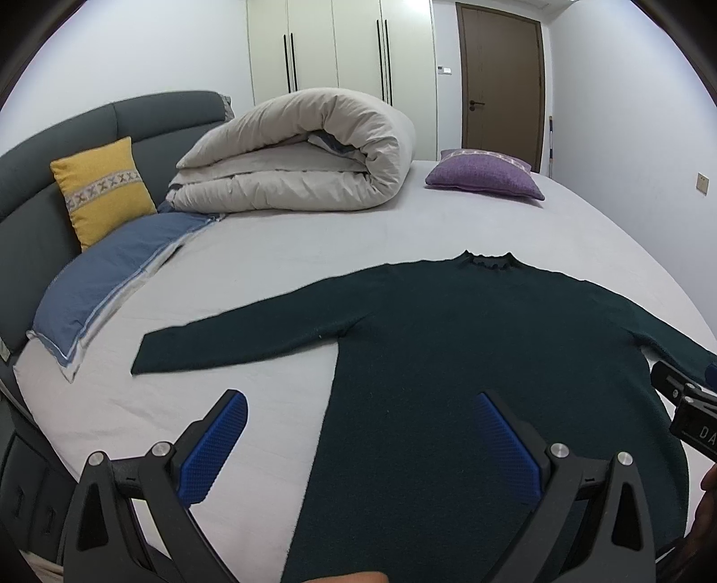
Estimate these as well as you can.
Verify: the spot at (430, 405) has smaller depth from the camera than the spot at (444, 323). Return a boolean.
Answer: true
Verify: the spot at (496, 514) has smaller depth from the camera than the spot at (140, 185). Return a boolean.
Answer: true
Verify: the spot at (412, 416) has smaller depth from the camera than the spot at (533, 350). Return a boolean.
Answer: true
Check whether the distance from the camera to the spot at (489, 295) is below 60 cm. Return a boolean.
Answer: true
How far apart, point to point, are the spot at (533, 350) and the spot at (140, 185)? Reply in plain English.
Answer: Taking depth into account, the spot at (533, 350) and the spot at (140, 185) are 130.5 cm apart.
